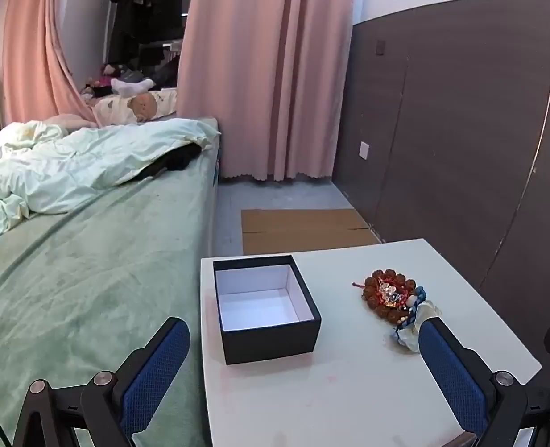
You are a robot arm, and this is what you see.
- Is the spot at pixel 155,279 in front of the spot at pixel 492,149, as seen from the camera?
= yes
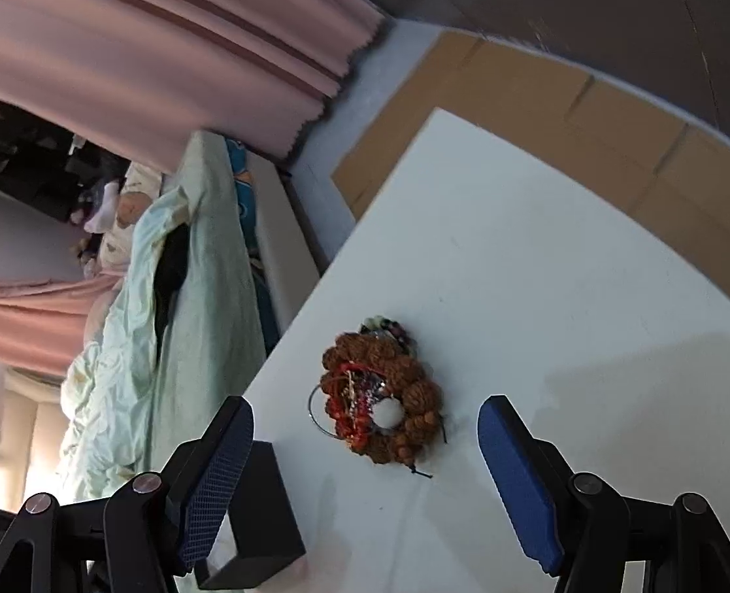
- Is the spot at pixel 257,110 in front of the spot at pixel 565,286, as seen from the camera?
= no
